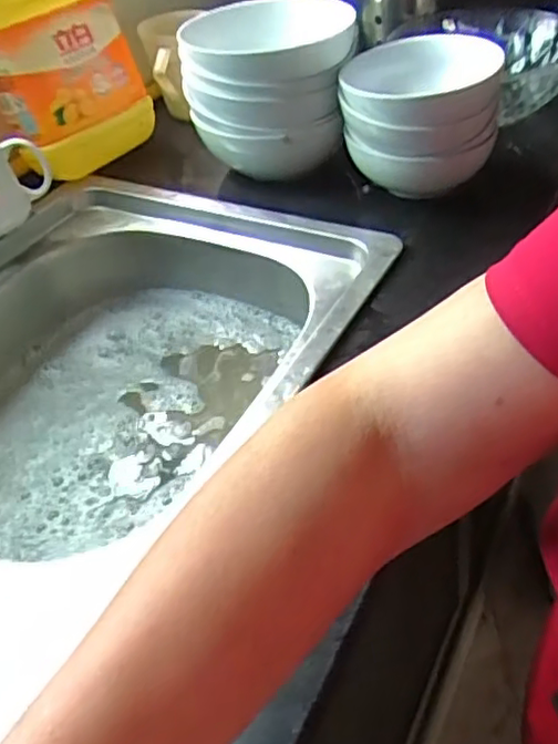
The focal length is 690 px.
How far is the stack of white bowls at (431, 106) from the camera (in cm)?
64.3
